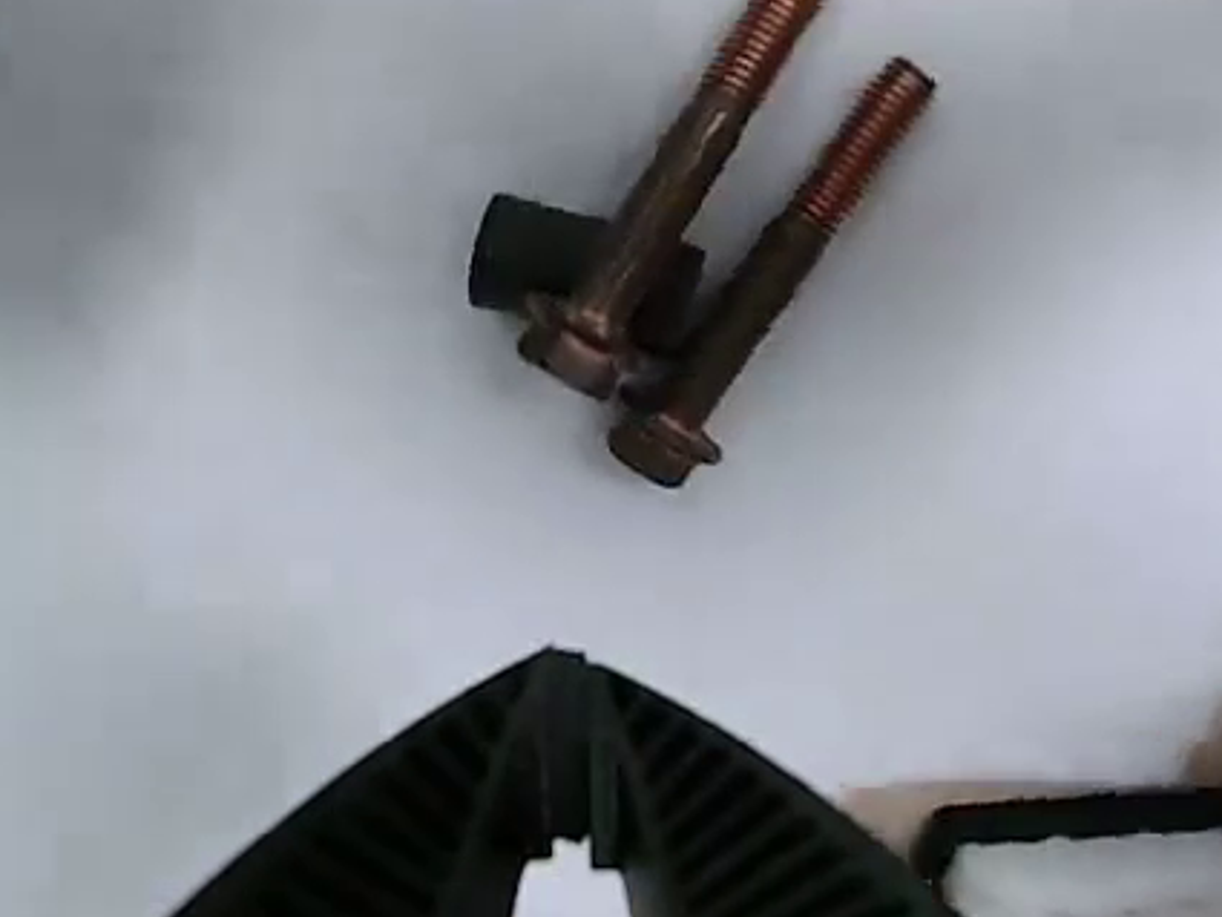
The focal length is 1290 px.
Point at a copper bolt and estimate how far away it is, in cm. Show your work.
Location: (665, 441)
Opposite edges: (644, 474), (933, 83)
Apparent size = sqrt((933 - 644)**2 + (474 - 83)**2) = 486 px
Real size ~ 7.2 cm
Depth = focal length * real size / apparent size = 1290 * 7.2 / 486 = 19.1 cm
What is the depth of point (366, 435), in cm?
22.0
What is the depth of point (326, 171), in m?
0.206
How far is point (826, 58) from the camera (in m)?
0.195
